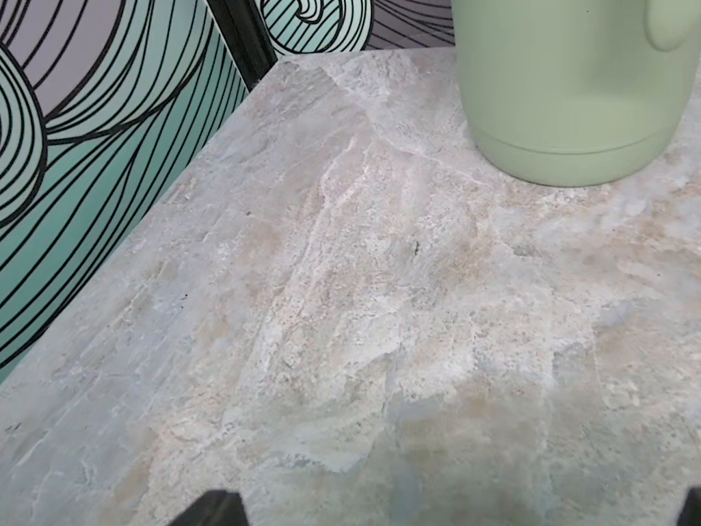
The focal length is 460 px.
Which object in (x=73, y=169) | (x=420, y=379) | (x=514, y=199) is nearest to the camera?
(x=420, y=379)

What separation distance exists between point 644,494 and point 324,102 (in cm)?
34.2

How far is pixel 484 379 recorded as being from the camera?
0.19 metres

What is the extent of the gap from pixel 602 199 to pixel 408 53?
0.25m

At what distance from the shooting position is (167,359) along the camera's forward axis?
256mm

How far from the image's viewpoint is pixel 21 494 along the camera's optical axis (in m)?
0.23

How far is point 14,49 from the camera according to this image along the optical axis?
32.3 centimetres

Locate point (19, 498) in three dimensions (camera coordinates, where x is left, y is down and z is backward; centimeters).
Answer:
(13.0, 9.0, -23.1)

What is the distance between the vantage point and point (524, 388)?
0.586ft

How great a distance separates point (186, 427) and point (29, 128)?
0.711 feet

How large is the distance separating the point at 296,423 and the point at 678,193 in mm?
218

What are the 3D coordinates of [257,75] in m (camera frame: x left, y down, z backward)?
(0.086, -0.174, -0.485)

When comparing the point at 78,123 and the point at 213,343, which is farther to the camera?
the point at 78,123

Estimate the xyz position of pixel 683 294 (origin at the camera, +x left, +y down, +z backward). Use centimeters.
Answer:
(-14.8, 1.4, -17.8)

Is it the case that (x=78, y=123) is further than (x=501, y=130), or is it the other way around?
(x=78, y=123)

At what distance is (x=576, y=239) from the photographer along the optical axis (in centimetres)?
21.6

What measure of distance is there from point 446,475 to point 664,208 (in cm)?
16.7

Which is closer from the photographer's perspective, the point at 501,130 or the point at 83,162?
the point at 501,130

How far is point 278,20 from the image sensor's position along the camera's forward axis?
46.6cm

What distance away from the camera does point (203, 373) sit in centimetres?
24.2

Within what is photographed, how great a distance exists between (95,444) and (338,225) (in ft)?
0.48

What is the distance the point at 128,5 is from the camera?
0.38 meters

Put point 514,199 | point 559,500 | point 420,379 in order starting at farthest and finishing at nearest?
point 514,199 > point 420,379 > point 559,500
